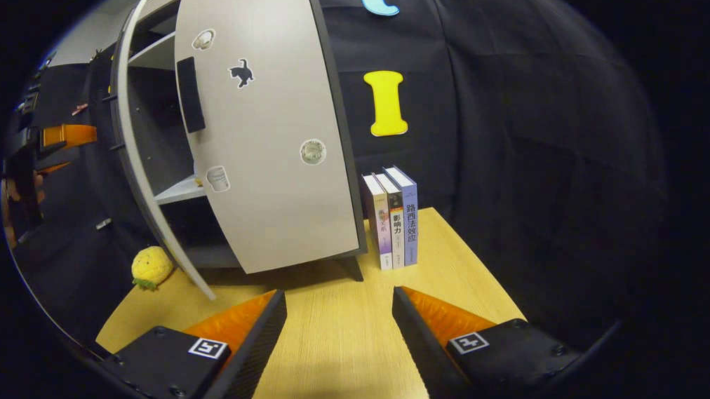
i need the depth for the shoe cabinet seen at (164, 167)
No need to be exact.
0.47 metres
I'm checking: the wooden table seen at (332, 355) further than 0.2 metres from the camera? Answer yes or no.
Yes
What depth does the camera see the point at (285, 336) at? No need to be exact.
0.38 metres
If I drew a straight line from the point at (234, 279) to the shoe cabinet seen at (164, 167), how long would it be? No need to be exact.
0.43 metres
Find the depth of the point at (501, 153). No need to be exact.
0.71 metres
Please tell me the depth of the point at (497, 177) as seen from the camera. No need to be exact.
0.77 metres
Work out how far the point at (172, 139) is from the camera's viewpoint. No need to be exact.
0.51 metres
